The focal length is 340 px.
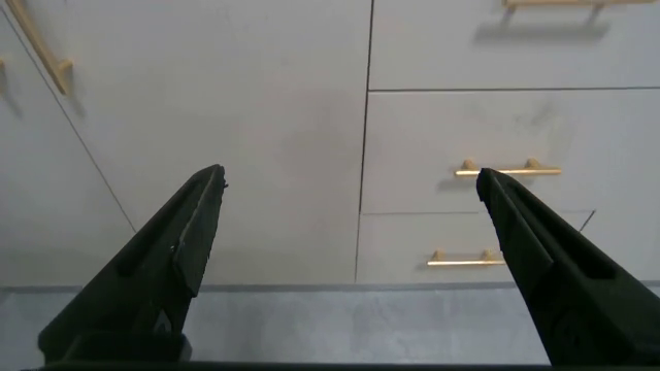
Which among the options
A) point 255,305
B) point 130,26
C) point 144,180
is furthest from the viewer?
point 255,305

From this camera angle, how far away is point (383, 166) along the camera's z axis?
1.476 feet

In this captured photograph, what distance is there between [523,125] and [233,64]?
1.134ft

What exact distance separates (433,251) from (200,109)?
435mm

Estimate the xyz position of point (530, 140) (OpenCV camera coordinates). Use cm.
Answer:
(25.4, -5.7, 42.5)

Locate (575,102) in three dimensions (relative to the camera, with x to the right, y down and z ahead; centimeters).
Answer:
(28.6, -9.6, 38.9)

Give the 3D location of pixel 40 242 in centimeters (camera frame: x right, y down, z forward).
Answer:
(-48.5, 9.6, 56.0)

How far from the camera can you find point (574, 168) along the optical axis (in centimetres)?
45.7

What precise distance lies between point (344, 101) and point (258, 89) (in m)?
0.097

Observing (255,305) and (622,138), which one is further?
(255,305)

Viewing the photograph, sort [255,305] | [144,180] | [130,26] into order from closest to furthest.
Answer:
1. [130,26]
2. [144,180]
3. [255,305]

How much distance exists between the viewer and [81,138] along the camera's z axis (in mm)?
417

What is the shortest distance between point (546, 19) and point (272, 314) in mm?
669

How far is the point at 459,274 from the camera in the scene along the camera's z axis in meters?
0.639

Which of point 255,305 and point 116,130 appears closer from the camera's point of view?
point 116,130

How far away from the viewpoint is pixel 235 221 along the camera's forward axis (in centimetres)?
52.6

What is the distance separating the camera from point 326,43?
0.338 meters

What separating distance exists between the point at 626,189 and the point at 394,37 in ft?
1.385

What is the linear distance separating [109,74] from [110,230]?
11.26 inches

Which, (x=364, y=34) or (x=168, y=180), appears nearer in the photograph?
(x=364, y=34)

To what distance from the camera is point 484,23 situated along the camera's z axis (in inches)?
12.91

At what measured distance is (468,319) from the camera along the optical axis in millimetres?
695

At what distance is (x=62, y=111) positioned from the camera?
388 mm
